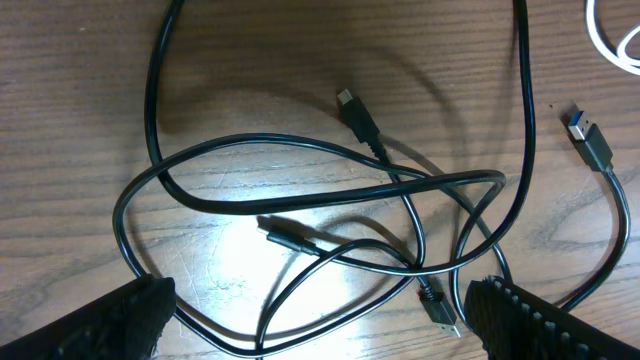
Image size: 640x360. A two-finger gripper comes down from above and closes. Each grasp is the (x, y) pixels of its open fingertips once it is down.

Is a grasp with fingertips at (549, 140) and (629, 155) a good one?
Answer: No

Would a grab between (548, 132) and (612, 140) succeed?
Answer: No

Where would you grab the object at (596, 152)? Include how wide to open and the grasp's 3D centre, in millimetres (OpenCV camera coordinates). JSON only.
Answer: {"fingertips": [[573, 177], [617, 135]], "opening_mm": 36, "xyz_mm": [165, -14, 194]}

